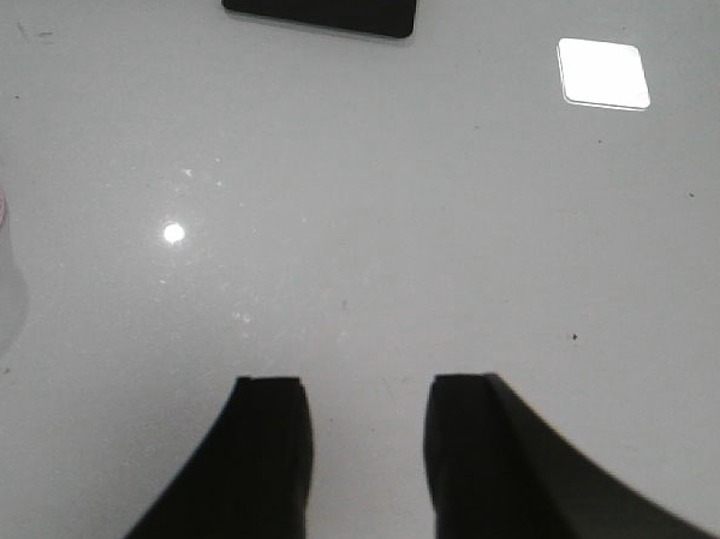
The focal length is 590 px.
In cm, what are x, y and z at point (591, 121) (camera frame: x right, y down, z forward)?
(18.6, -11.9, 47.9)

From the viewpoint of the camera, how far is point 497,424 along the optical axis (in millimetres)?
98

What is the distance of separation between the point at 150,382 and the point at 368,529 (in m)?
0.150

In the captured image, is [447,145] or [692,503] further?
[447,145]

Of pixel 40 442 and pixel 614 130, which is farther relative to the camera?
pixel 614 130

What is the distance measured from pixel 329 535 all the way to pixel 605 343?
0.209 metres

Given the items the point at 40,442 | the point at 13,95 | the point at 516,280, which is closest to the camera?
the point at 40,442

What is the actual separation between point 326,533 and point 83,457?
5.48 inches

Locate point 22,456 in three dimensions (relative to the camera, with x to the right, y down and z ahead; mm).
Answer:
(-184, 102, 325)

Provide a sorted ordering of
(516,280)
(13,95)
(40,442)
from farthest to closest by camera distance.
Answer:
(13,95) > (516,280) > (40,442)

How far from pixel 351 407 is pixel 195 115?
0.820 ft

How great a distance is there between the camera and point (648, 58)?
521mm

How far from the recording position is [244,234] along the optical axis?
0.402 m

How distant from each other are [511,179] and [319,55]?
0.188 metres

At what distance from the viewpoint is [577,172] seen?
453mm

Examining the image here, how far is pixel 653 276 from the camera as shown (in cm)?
41.4

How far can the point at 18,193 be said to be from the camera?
0.401 m

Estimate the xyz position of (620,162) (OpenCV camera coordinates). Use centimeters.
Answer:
(20.1, -8.3, 46.1)

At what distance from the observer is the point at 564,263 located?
1.356ft

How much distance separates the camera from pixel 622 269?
41.5 centimetres

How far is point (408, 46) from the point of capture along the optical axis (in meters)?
0.502

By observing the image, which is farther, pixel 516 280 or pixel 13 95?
pixel 13 95

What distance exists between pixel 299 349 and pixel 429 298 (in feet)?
0.302
